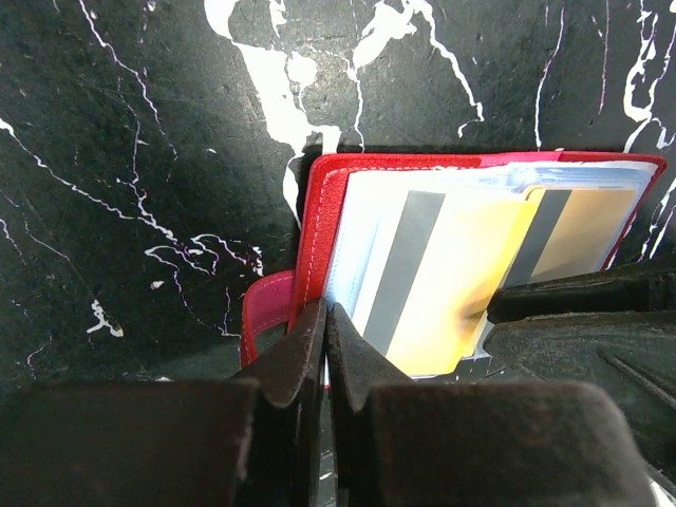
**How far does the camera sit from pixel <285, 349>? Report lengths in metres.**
approximately 0.096 metres

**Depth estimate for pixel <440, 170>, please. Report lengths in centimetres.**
approximately 13.1 centimetres

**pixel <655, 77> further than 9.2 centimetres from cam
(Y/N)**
Y

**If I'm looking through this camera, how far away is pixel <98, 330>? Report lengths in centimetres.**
approximately 12.4 centimetres

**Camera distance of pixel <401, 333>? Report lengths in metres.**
approximately 0.166 metres

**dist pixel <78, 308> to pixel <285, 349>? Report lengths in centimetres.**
approximately 6.6 centimetres

